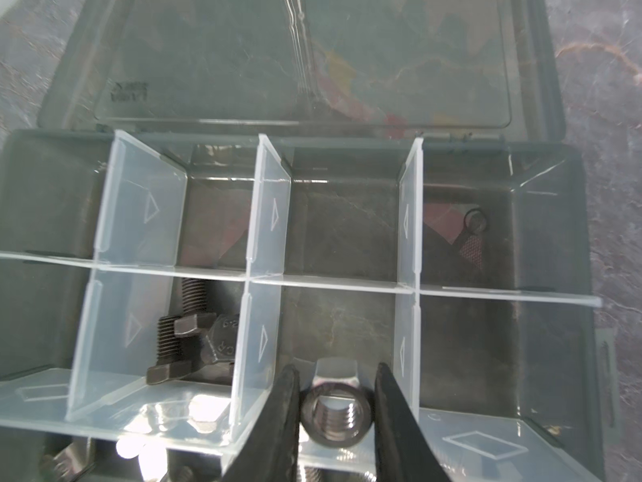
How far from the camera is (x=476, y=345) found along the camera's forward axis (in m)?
0.155

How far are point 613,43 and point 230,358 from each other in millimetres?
303

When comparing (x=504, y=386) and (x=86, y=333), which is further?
(x=504, y=386)

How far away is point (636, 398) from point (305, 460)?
0.608ft

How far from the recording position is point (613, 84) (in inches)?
6.36

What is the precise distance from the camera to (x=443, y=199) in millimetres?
164

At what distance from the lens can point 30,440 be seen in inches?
6.99

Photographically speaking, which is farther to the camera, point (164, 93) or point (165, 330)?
point (164, 93)

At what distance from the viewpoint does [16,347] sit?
166mm

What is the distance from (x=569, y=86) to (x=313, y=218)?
188 mm

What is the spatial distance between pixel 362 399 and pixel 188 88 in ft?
0.707

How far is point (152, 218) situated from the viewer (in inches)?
6.36

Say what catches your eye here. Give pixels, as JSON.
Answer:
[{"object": "shiny silver hex nut", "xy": [336, 410]}]

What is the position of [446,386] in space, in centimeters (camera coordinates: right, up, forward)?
(7.3, -7.8, 15.4)

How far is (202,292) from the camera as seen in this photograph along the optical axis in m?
0.169

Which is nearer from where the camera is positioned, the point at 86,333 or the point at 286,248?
the point at 86,333

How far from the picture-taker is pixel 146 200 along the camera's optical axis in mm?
157

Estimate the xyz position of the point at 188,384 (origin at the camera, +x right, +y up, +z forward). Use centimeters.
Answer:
(-7.8, -8.0, 16.9)
